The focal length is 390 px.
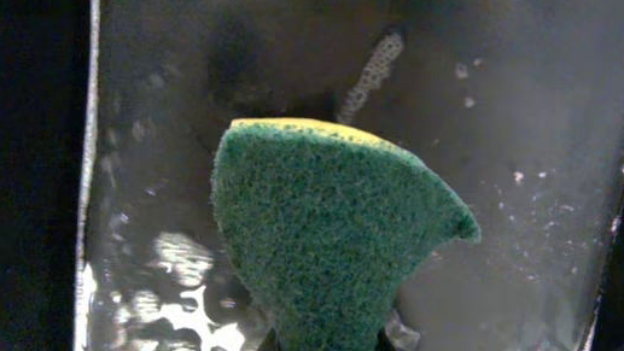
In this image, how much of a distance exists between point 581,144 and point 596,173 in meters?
0.012

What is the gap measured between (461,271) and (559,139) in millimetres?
54

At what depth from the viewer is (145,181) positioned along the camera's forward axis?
0.121 m

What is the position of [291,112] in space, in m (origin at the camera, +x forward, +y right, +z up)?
(0.118, -0.006, 0.019)

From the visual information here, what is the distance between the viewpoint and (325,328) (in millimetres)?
69

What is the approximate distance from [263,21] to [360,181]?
0.236ft

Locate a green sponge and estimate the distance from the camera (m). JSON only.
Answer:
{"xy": [324, 252], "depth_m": 0.067}

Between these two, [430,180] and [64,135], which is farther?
[64,135]

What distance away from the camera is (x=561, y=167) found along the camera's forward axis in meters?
0.126

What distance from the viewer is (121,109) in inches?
4.66

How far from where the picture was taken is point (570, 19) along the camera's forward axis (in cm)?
12.2

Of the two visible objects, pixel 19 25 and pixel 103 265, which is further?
pixel 103 265

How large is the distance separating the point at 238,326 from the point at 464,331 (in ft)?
0.252

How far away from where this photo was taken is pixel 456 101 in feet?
0.400

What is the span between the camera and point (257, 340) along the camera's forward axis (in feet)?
0.420

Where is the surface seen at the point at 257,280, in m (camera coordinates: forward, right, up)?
(0.072, -0.010, -0.019)

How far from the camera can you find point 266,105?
118 mm

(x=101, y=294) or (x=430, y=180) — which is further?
(x=101, y=294)
